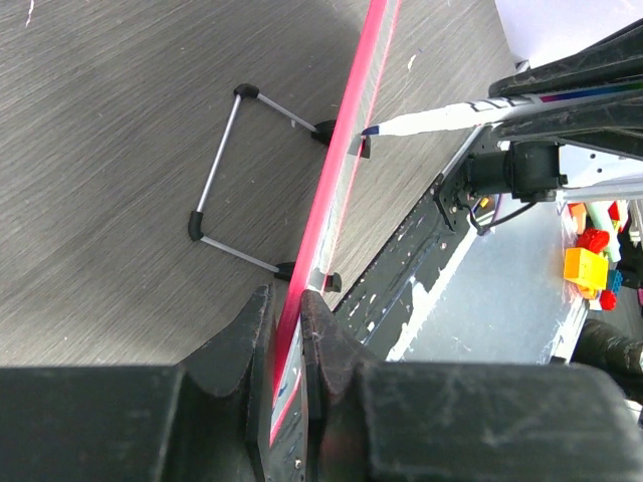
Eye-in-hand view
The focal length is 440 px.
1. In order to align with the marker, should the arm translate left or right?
right
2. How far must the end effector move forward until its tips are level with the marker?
7 centimeters
